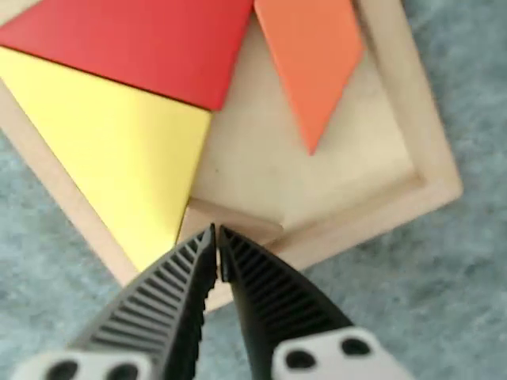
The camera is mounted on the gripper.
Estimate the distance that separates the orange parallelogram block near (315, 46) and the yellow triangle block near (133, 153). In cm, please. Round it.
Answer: Around 6 centimeters, point to point.
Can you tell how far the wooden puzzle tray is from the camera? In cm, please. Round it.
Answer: Its depth is about 12 centimeters.
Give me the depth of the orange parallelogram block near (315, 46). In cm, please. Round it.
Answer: Approximately 10 centimeters.
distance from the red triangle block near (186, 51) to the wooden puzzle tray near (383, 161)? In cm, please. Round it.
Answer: roughly 7 centimeters
